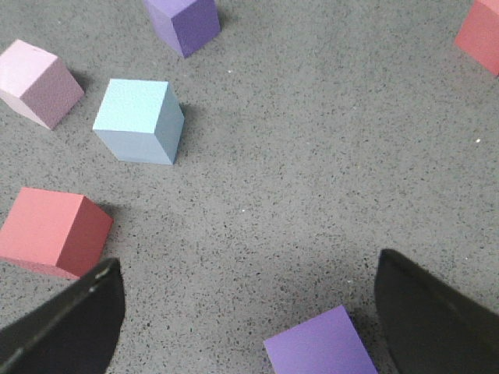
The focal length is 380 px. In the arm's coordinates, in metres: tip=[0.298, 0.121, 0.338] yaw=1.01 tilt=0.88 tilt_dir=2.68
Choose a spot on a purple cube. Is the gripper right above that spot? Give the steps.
Purple cube: pixel (322, 349)
Spot straight below the gripper: (287, 346)
Offset right in the image ≈ 0.022 m
Offset up in the image ≈ -0.003 m
Image right, in the arm's axes = (cos(yaw), sin(yaw)) = (cos(1.01), sin(1.01)) = (0.532, 0.847)
Image up, in the arm's axes = (-sin(yaw), cos(yaw)) = (-0.847, 0.532)
Move = offset right × image right + offset up × image up = 0.022 × (0.532, 0.847) + (-0.003) × (-0.847, 0.532) = (0.014, 0.017) m
New position = tip + move = (0.298, 0.121) + (0.014, 0.017) = (0.312, 0.138) m
Distance to move = √(0.014² + 0.017²) = 0.022 m
Lined up (within 0.02 m)? 0.022 ≥ 0.02, so no
